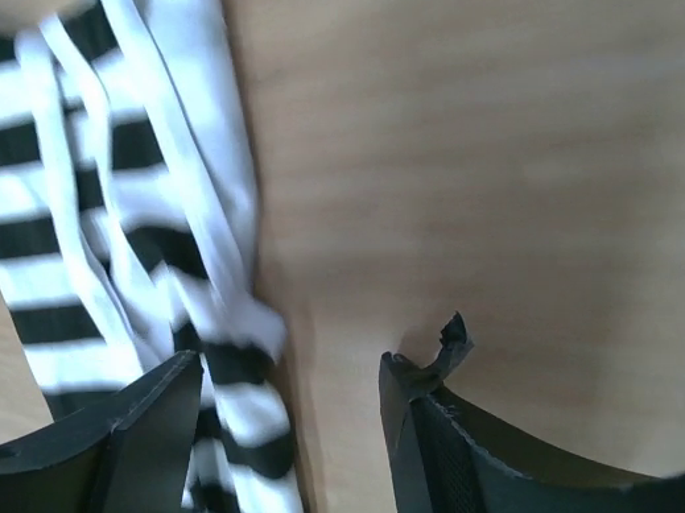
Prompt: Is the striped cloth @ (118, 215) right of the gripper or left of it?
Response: Left.

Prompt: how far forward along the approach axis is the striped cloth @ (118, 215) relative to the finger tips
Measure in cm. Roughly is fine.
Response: 5 centimeters.

